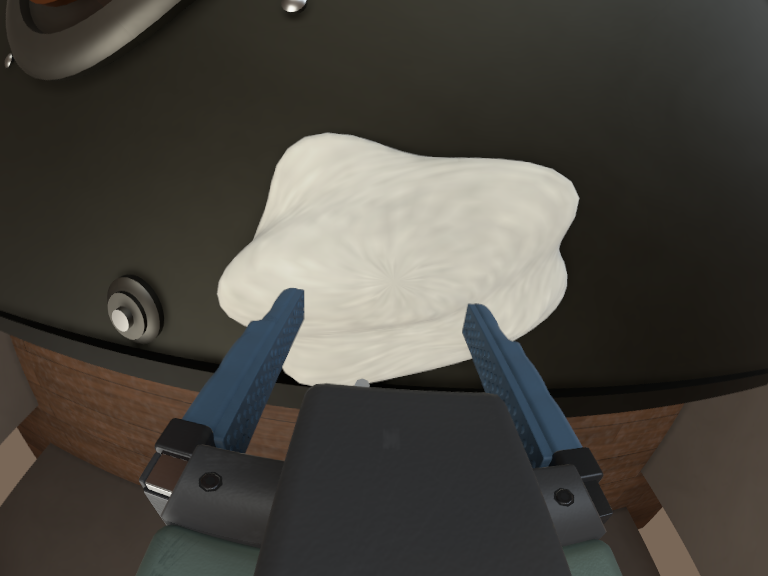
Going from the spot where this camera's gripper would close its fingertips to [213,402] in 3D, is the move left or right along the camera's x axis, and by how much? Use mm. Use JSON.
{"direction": "left", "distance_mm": 47}

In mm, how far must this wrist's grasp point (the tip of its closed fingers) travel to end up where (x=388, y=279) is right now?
64

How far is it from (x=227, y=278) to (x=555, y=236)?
0.251 m

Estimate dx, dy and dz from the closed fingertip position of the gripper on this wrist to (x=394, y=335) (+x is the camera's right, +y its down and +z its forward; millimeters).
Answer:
(7, 25, 92)

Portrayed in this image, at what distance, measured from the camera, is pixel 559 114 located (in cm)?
22.4

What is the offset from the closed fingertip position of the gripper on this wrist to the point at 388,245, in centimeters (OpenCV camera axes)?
(0.2, -4.0, 5.6)

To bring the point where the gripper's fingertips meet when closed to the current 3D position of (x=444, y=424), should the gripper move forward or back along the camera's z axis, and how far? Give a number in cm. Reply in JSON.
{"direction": "back", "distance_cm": 12.6}

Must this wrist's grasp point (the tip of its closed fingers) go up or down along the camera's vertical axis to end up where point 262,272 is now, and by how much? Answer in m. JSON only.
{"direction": "up", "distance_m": 0.023}

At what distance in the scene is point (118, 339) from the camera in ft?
1.004

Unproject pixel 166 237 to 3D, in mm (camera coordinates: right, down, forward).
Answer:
(-199, -46, 263)

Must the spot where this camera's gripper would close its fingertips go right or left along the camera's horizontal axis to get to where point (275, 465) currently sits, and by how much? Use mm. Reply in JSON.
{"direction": "left", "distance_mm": 21}

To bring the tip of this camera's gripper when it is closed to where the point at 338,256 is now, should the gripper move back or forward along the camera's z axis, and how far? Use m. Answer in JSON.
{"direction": "forward", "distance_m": 0.058}

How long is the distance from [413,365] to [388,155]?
16.8 centimetres

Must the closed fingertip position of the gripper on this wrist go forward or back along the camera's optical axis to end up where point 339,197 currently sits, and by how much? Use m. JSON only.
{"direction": "forward", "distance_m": 0.062}

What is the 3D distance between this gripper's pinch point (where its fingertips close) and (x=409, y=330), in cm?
9.3

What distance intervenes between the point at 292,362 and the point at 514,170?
9.13 inches

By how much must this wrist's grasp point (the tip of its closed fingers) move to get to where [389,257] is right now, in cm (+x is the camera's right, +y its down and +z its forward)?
(0.3, -3.2, 5.8)

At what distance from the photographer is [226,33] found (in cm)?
19.9

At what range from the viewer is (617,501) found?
1681 millimetres

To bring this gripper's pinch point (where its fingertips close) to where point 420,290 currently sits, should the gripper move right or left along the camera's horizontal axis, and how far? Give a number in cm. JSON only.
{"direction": "right", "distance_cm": 2.5}
